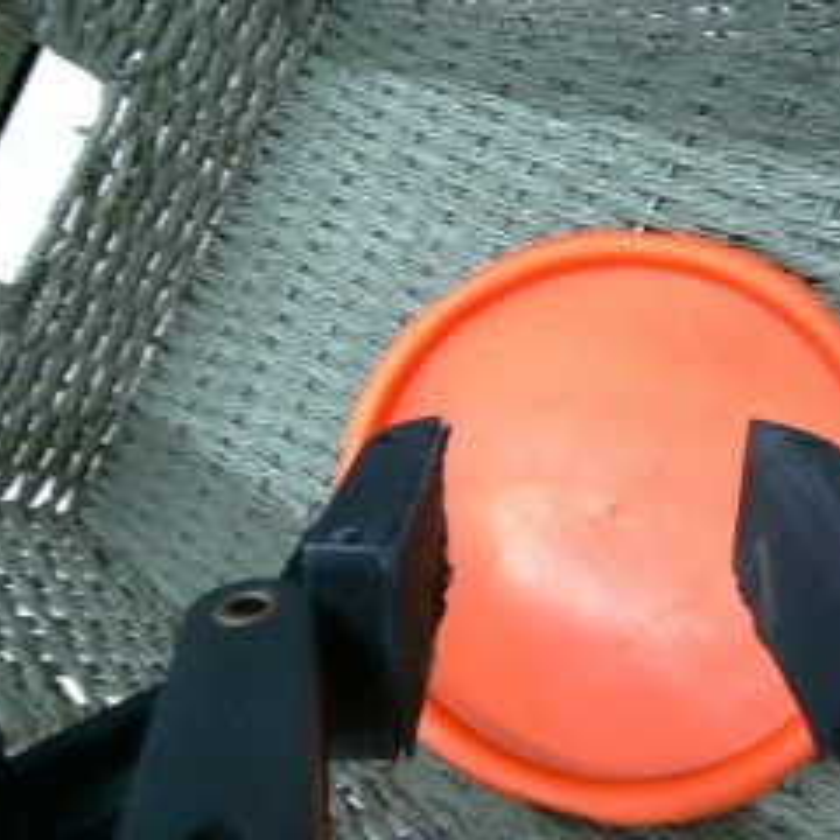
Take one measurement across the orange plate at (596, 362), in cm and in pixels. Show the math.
True size ≈ 15.2 cm
Edge pixels: (490, 787), (731, 251)
Apparent size = √((731 - 490)² + (787 - 251)²) = 588 px
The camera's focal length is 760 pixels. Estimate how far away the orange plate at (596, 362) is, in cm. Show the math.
Distance from the camera = focal length × true size / apparent size = 760 × 15.2 / 588 = 19.6 cm
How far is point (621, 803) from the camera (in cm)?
17.8
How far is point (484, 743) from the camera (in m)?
0.20
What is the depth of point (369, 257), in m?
0.29
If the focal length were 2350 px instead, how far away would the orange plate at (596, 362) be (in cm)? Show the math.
Distance from the camera = focal length × true size / apparent size = 2350 × 15.2 / 588 = 60.7 cm
